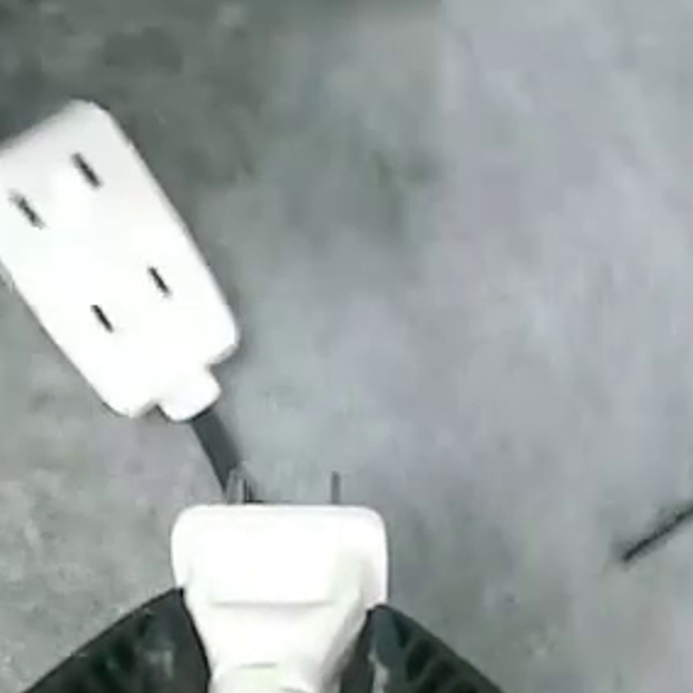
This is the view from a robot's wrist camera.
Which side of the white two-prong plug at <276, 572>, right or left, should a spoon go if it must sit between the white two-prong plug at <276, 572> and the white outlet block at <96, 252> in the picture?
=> Left
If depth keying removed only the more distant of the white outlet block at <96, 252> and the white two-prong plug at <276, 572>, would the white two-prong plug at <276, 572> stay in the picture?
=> Yes
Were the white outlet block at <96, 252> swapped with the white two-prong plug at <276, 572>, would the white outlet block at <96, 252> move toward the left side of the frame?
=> No
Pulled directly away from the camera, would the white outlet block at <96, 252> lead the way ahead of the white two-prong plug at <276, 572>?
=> Yes
